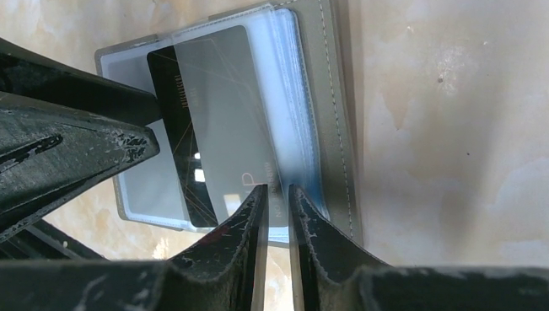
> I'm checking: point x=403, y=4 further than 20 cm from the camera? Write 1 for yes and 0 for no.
0
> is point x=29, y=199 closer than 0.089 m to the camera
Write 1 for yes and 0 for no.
0
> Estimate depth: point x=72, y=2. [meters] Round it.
0.23 m
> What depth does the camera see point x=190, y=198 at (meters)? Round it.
0.18 m
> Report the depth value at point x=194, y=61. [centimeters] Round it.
16 cm
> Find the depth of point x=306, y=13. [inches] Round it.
5 in
